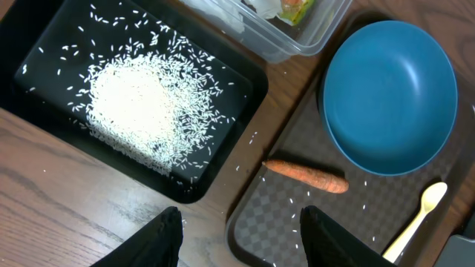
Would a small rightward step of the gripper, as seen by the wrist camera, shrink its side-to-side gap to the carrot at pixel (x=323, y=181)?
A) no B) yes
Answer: B
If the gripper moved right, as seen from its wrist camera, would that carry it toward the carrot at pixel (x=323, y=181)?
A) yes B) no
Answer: A
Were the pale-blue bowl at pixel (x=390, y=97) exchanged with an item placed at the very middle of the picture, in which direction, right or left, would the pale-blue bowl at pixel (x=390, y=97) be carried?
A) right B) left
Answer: B
